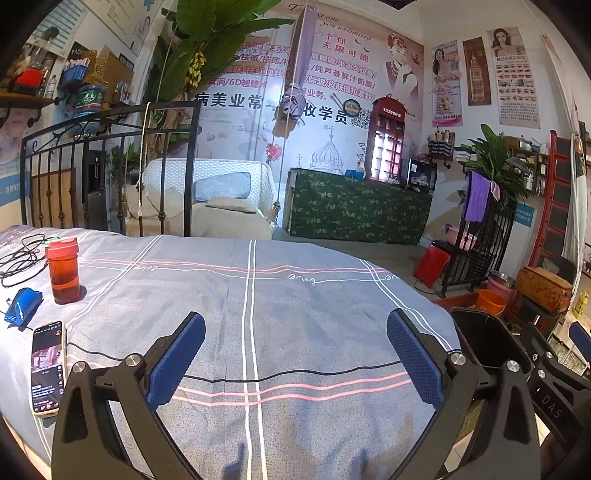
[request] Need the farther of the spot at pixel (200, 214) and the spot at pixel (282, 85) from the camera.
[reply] spot at pixel (282, 85)
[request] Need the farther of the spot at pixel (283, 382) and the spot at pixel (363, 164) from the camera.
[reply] spot at pixel (363, 164)
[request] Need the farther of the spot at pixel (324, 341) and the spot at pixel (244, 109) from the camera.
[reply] spot at pixel (244, 109)
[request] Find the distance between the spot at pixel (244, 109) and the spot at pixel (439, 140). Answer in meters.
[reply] 2.50
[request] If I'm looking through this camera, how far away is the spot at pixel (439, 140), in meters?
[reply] 2.34
